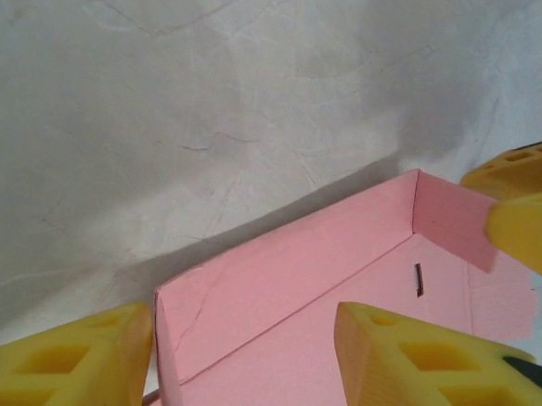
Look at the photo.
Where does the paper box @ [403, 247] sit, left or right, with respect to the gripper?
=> Right
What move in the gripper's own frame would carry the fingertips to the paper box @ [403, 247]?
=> 3.5 inches to the right, 1.8 inches down, 3.7 inches forward
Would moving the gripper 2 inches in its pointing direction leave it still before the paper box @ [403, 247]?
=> Yes
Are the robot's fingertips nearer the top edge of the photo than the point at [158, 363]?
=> Yes
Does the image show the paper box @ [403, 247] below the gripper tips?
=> No
